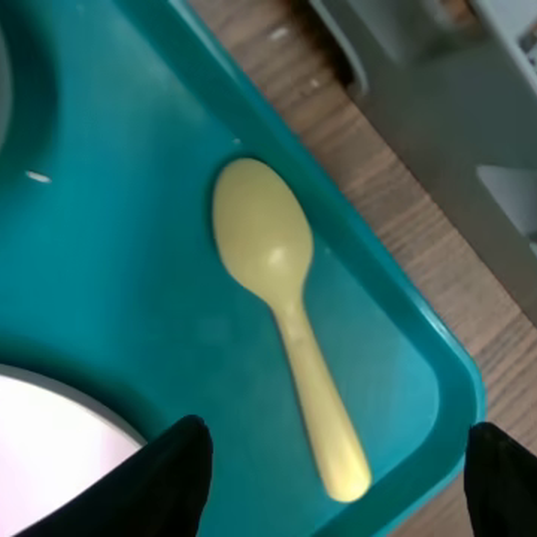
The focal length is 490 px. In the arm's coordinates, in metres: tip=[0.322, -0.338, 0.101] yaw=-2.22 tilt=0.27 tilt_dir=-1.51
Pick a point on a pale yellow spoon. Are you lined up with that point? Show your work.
Pale yellow spoon: at (260, 225)
Where the gripper would land: (287, 290)
Gap right in the picture ≈ -0.009 m
Gap up in the picture ≈ 0.026 m
Picture right, in the arm's axes = (cos(yaw), sin(yaw)) = (cos(-2.22), sin(-2.22)) = (-0.605, -0.797)
Picture up, in the arm's axes = (-sin(yaw), cos(yaw)) = (0.797, -0.605)
Move = gap right · picture right + gap up · picture up = -0.009 · (-0.605, -0.797) + 0.026 · (0.797, -0.605) = (0.026, -0.009) m
Goal = tip + move = (0.322, -0.338) + (0.026, -0.009) = (0.348, -0.347) m
Length of the move = √(0.026² + (-0.009)²) = 0.028 m
Lined up (within 0.02 m)? 0.028 ≥ 0.02, so no
